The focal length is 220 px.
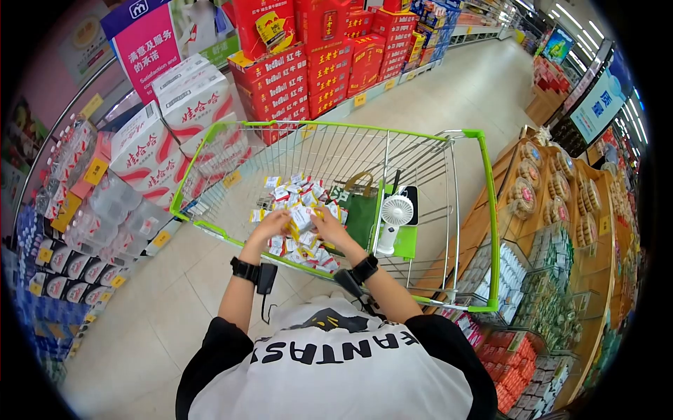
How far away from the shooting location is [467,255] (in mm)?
860

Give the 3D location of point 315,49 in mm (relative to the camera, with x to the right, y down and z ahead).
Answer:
(-61, -861, 1018)

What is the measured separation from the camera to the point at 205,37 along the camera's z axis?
1.41 meters

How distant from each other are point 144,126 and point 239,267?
912 mm

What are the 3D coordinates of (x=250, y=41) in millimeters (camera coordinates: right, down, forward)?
(-371, -775, 798)

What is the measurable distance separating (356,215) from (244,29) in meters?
1.04

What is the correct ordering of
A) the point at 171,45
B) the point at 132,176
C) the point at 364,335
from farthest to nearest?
the point at 171,45 > the point at 132,176 > the point at 364,335

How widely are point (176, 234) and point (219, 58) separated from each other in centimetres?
182.6

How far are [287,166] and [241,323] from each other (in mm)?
1580

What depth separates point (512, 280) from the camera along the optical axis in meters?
0.58

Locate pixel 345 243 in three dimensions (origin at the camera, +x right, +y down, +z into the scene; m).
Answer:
(0.039, 0.087, 0.425)

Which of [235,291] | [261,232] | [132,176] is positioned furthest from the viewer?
[132,176]

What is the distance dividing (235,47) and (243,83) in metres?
1.35

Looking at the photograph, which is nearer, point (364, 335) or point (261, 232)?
point (364, 335)

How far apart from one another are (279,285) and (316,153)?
108.8 cm

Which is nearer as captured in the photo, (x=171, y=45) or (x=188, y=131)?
(x=188, y=131)

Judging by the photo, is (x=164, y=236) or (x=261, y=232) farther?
(x=164, y=236)

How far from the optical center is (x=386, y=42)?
136.6 cm

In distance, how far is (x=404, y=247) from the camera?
0.65 metres

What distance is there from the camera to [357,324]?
335mm

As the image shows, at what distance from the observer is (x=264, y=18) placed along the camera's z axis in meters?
0.72

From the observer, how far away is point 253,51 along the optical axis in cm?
85.9

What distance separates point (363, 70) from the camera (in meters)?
1.49
